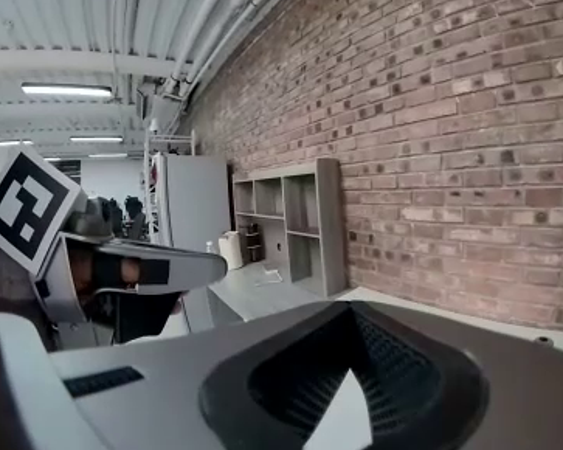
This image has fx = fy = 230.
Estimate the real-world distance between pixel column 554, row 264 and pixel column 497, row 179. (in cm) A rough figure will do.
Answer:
about 29cm
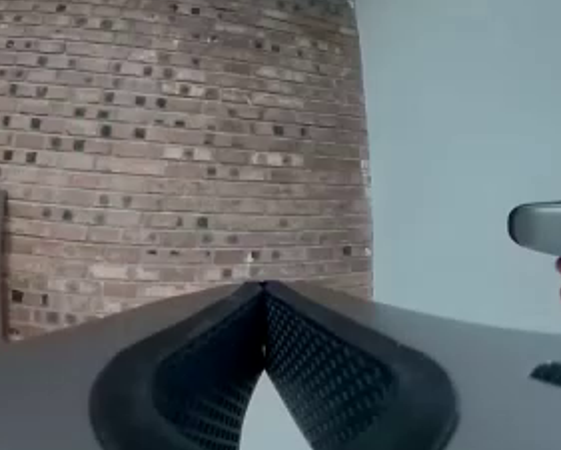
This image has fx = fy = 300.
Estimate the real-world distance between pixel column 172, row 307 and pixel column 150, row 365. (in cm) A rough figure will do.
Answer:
about 3cm
